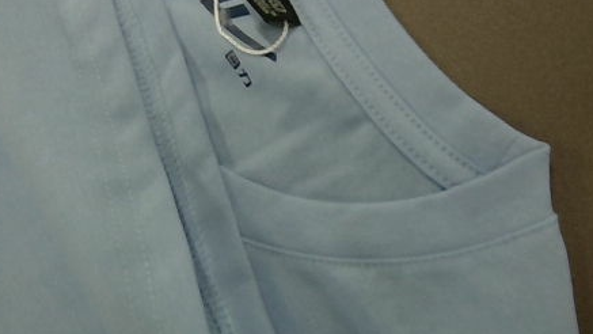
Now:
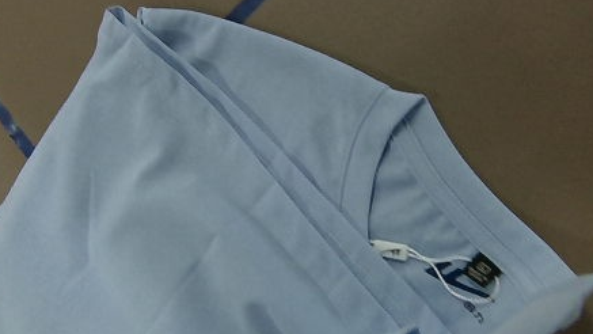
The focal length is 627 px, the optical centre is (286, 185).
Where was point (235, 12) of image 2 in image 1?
out of view
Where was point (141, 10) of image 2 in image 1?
out of view
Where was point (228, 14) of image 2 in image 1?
out of view
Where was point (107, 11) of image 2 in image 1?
out of view
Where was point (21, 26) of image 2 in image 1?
out of view
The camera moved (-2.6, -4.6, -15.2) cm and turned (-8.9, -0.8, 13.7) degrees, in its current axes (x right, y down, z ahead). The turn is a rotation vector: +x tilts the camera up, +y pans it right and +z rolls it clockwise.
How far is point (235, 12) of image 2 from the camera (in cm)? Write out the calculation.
Match in image 1: out of view, so can't triangulate
Estimated depth ≈ 35.9 cm
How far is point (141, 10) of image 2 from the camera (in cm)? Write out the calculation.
Match in image 1: out of view, so can't triangulate
Estimated depth ≈ 37.4 cm
